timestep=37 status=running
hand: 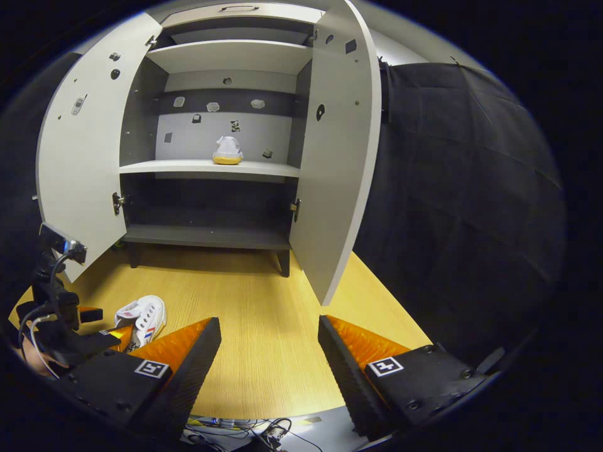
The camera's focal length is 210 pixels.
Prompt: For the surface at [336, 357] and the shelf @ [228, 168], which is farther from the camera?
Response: shelf @ [228, 168]

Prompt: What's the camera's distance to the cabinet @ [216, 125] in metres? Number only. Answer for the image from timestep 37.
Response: 0.579

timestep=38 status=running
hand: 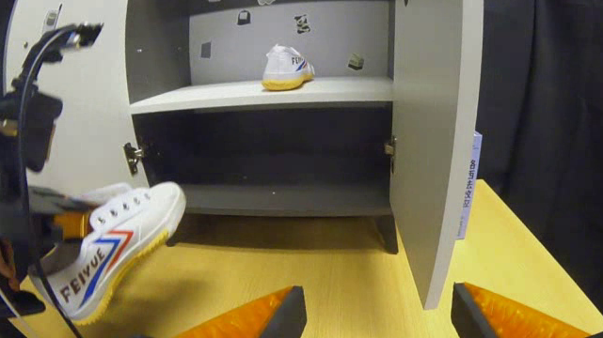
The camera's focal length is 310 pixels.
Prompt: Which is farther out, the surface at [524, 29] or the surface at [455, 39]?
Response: surface at [524, 29]

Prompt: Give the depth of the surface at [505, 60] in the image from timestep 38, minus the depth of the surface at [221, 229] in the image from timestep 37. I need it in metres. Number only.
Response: 0.258

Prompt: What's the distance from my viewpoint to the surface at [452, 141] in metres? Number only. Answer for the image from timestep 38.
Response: 0.186

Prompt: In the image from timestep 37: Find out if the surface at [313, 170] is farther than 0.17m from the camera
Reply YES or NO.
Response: YES

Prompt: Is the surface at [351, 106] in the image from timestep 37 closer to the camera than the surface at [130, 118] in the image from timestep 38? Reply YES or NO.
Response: YES

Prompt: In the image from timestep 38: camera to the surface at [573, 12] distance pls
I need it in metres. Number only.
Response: 0.513

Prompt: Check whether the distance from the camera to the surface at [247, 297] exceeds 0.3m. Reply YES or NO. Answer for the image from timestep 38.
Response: YES

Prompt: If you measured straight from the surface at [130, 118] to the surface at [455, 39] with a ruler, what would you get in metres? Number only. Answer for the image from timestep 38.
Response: 0.520

